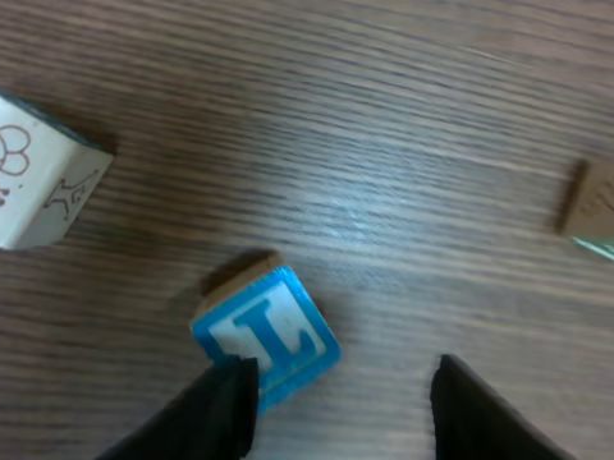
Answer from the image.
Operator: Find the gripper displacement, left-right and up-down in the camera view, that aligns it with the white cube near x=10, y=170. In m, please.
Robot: Left 0.076 m, then up 0.042 m
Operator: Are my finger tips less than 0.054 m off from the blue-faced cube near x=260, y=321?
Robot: Yes
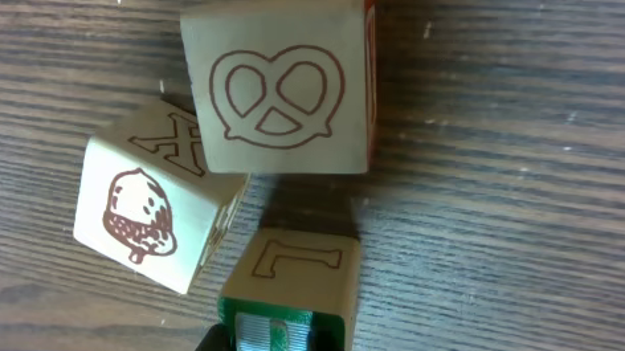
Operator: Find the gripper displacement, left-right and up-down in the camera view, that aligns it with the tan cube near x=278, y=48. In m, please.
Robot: Left 0.000 m, then up 0.063 m
